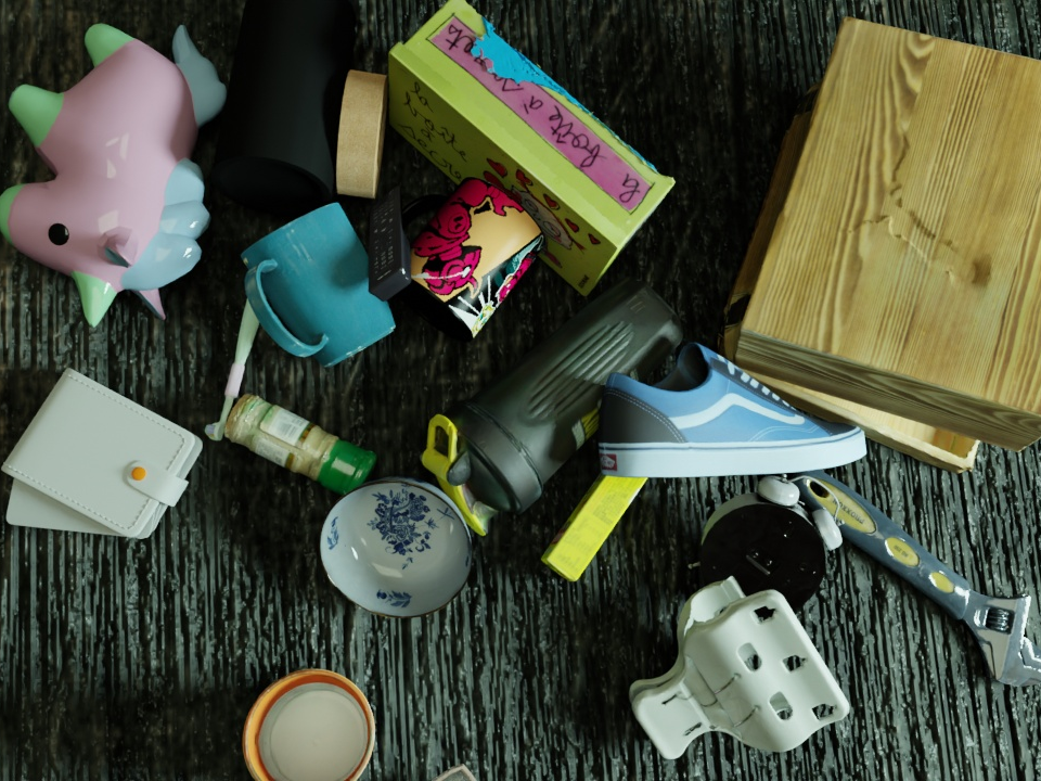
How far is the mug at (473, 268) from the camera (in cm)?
77.8
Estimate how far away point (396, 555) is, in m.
0.715
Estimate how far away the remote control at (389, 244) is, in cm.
75.1
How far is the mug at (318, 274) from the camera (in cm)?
73.7
